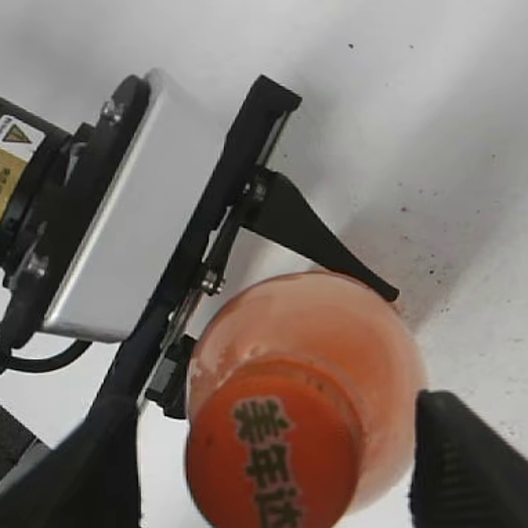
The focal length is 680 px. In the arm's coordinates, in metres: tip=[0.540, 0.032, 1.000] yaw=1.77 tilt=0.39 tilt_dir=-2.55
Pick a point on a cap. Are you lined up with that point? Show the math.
Cap: at (274, 458)
Going straight down, the gripper lands at: (276, 449)
Error right in the picture: about 0.001 m
Error up in the picture: about 0.002 m
Picture right, in the arm's axes = (cos(yaw), sin(yaw)) = (cos(1.77), sin(1.77)) = (-0.198, 0.980)
Picture up, in the arm's axes = (-sin(yaw), cos(yaw)) = (-0.980, -0.198)
Move = error right * picture right + error up * picture up = 0.001 * (-0.198, 0.980) + 0.002 * (-0.980, -0.198) = (-0.002, 0.001) m
Target = tip + move = (0.540, 0.032) + (-0.002, 0.001) = (0.538, 0.033) m
Distance to move = sqrt((-0.002)^2 + 0.001^2) = 0.002 m
Lined up (within 0.02 m)? 0.002 < 0.02, so yes
